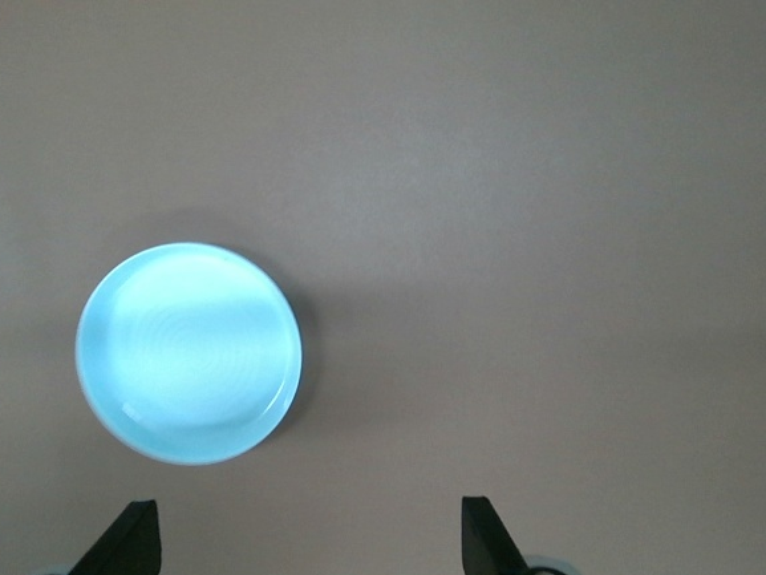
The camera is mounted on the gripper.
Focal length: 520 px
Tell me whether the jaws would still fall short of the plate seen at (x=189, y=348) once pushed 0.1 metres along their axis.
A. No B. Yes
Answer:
B. Yes
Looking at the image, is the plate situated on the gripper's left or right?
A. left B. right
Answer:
A. left
